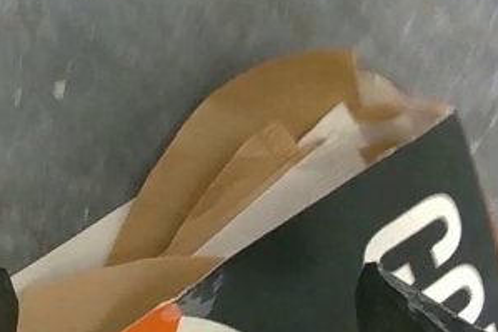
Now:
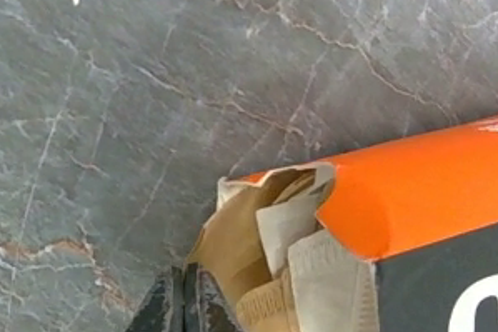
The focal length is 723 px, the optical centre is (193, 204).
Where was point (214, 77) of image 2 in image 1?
out of view
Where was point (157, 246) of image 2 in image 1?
out of view
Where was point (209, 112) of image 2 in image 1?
out of view
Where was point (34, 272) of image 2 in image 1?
out of view
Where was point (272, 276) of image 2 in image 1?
out of view
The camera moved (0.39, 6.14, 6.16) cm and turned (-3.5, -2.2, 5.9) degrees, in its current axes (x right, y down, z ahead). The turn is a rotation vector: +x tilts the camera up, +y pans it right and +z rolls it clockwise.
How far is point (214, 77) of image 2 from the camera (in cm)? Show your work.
Same point in image 1: out of view, so can't triangulate
Estimated depth ≈ 15.7 cm
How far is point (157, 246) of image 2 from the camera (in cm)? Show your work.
Same point in image 1: out of view, so can't triangulate
Estimated depth ≈ 16.3 cm
